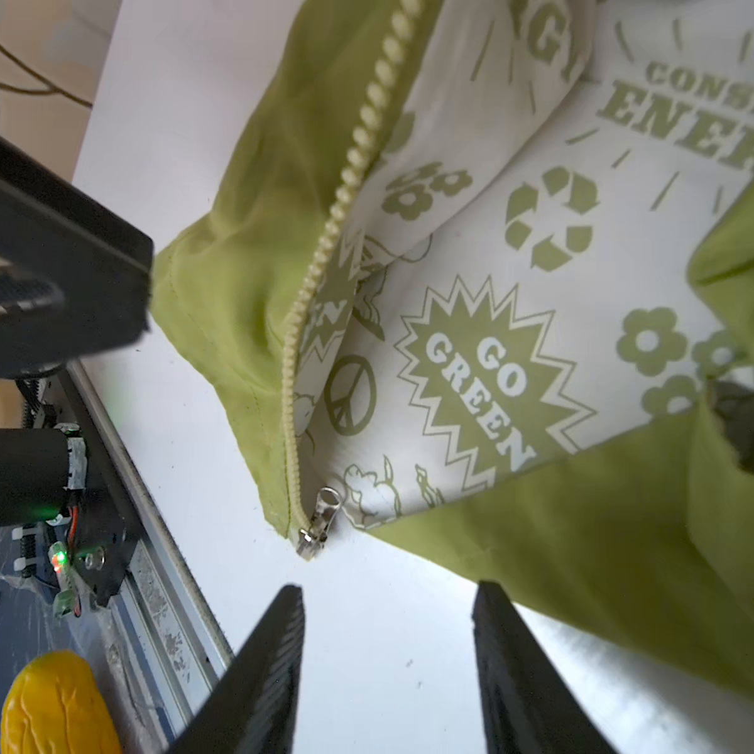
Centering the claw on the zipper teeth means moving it 0.003m to the right and 0.103m up.
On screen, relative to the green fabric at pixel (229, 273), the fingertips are lower.
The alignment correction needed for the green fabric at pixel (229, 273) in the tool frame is 0.051m to the left and 0.050m up.
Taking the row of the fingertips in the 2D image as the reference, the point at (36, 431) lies above it.
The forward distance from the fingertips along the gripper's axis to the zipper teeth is 0.034m.
